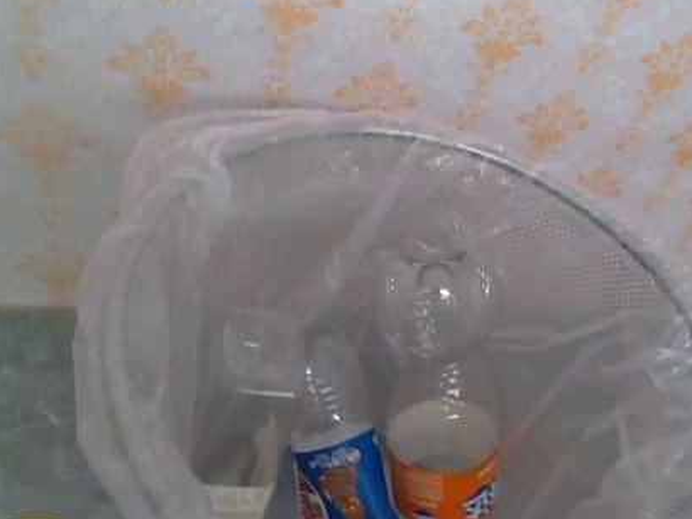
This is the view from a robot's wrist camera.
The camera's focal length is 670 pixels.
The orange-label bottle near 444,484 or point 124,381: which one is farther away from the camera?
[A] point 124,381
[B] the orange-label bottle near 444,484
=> [B] the orange-label bottle near 444,484
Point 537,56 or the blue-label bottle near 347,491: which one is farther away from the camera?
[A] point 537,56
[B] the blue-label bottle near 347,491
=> [A] point 537,56
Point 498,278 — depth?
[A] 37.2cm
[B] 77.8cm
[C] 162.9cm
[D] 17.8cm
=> [A] 37.2cm
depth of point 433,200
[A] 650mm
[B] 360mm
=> [B] 360mm
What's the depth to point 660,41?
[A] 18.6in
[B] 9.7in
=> [A] 18.6in
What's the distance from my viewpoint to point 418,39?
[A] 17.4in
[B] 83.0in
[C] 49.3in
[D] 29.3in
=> [A] 17.4in
